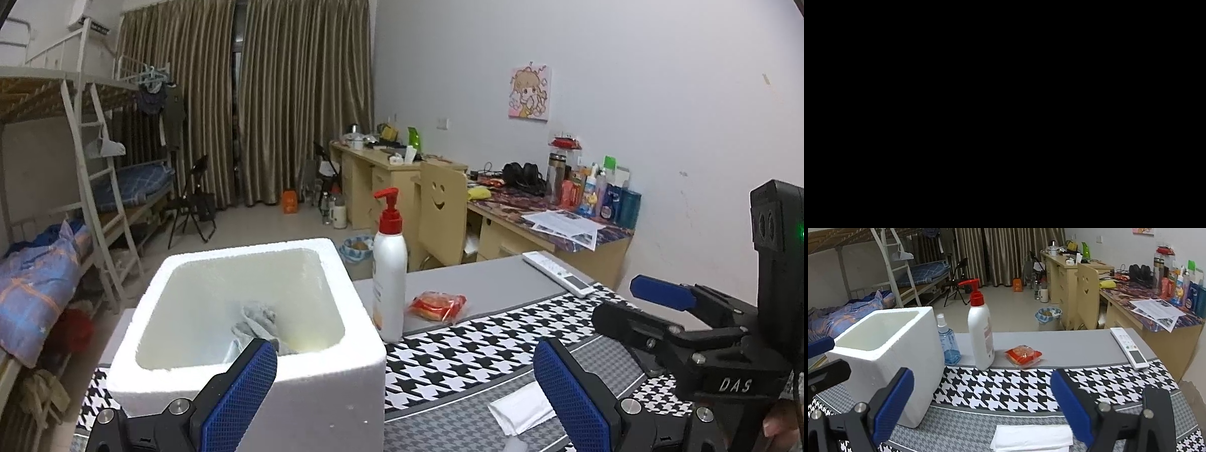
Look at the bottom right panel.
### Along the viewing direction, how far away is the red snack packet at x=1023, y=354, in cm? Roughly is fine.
Around 39 cm

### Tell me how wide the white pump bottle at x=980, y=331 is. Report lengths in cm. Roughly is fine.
Around 5 cm

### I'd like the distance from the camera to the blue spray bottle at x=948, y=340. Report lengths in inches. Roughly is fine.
Around 16 in

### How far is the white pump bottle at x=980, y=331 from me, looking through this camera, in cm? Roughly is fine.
Around 36 cm

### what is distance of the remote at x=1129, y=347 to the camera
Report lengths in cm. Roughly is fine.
Around 34 cm

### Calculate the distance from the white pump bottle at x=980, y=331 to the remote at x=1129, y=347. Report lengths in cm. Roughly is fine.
Around 38 cm

